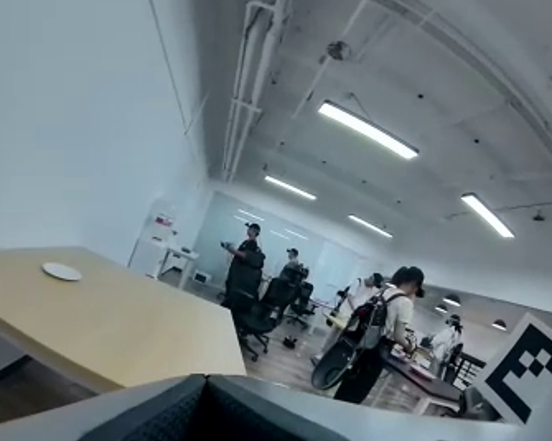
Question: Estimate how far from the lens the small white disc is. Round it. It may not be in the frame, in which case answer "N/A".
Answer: approximately 65 cm

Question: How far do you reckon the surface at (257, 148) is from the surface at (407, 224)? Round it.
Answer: approximately 365 cm

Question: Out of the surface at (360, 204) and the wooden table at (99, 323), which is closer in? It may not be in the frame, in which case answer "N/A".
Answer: the wooden table at (99, 323)

